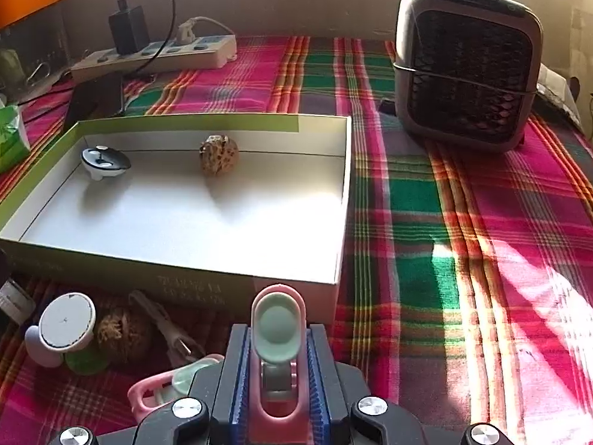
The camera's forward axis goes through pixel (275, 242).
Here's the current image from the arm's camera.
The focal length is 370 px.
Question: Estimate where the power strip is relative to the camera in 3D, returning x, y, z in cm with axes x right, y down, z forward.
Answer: (-7.5, -24.4, 41.8)

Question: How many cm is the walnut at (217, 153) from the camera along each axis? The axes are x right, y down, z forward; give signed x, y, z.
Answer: (-3.9, -6.3, 25.1)

